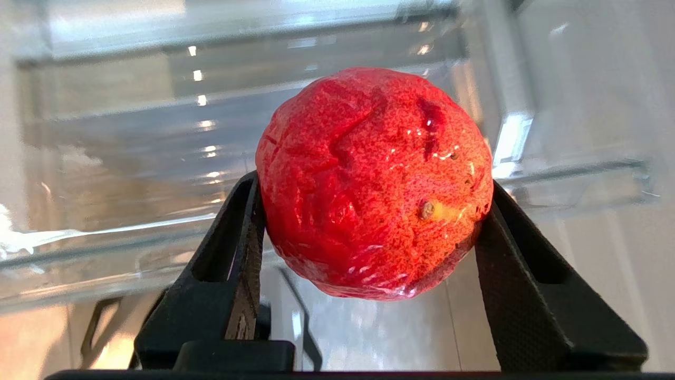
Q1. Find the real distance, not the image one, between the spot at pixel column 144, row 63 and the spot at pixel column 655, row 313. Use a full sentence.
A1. In the real scene, the spot at pixel column 144, row 63 and the spot at pixel column 655, row 313 are separated by 0.498 meters, point to point.

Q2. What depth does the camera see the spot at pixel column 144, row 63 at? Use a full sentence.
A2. The estimated depth of the spot at pixel column 144, row 63 from the camera is 0.372 meters.

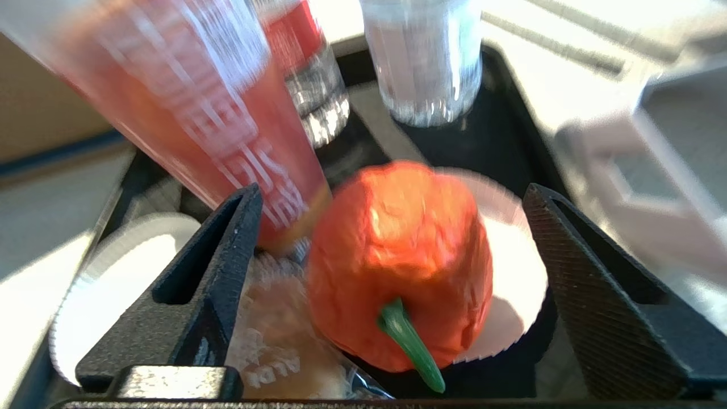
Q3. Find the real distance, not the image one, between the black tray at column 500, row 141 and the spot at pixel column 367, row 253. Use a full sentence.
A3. In the real scene, the black tray at column 500, row 141 and the spot at pixel column 367, row 253 are separated by 0.149 meters, point to point.

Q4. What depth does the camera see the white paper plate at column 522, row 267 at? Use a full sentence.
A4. The estimated depth of the white paper plate at column 522, row 267 from the camera is 0.167 meters.

